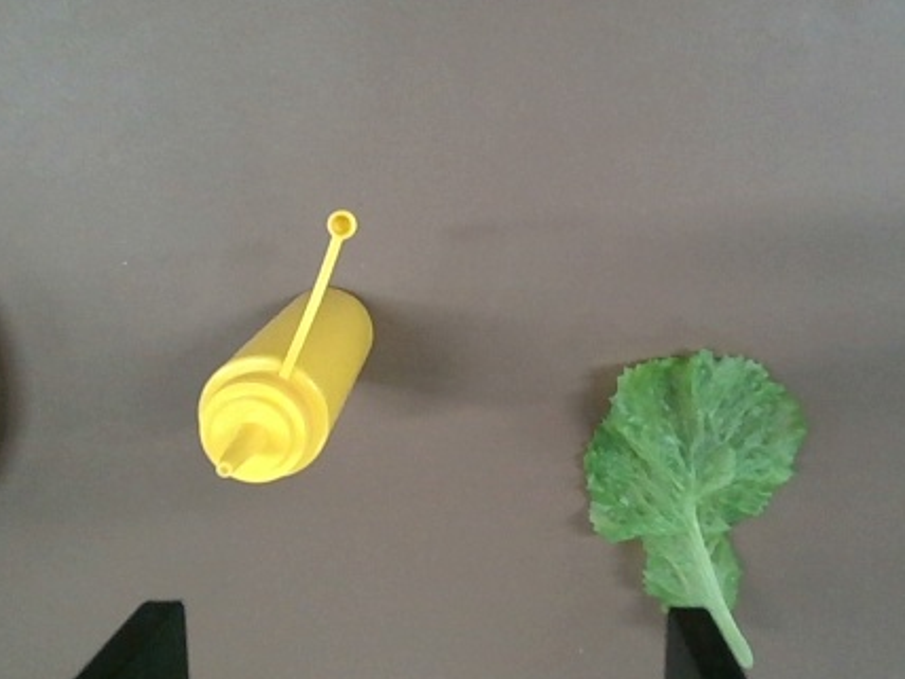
Give the vertical distance between the gripper's pointing direction and the yellow squeeze bottle seen at <273, 402> in the hand-mounted camera view. [cm] -> Up 1.9 cm
How far do I need to slide sideways to line up with the yellow squeeze bottle seen at <273, 402>? [cm] -> Left 6.2 cm
Left/right offset of the green lettuce leaf seen at <690, 451> with respect to the end effector? [cm] -> Right 12.0 cm
What's the remaining forward stroke to the green lettuce leaf seen at <690, 451>? [cm] -> 26.3 cm
how much further does the gripper need to advance to be level with the yellow squeeze bottle seen at <273, 402>
[cm] -> 12.5 cm
